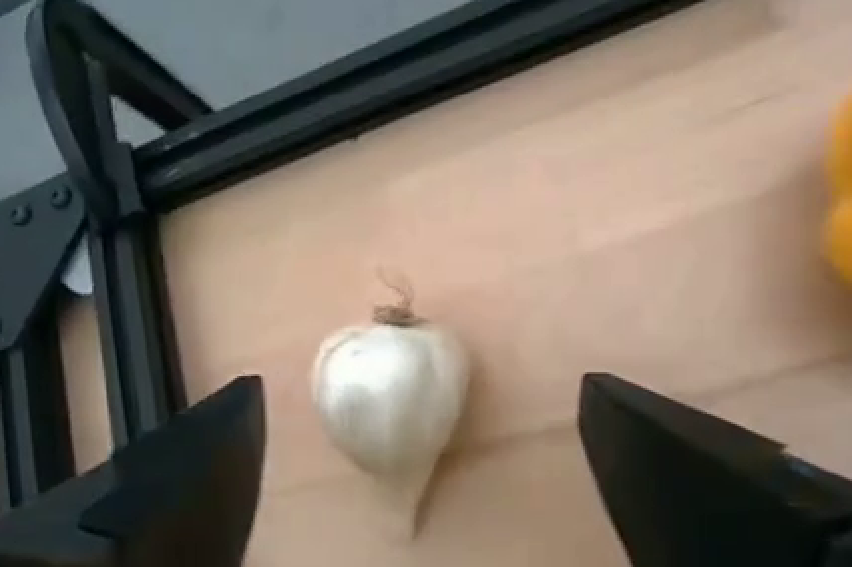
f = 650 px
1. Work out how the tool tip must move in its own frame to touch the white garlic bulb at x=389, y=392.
0.003 metres to the left, then 0.024 metres down, then 0.053 metres forward
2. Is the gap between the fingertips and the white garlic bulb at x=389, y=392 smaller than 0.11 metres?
yes
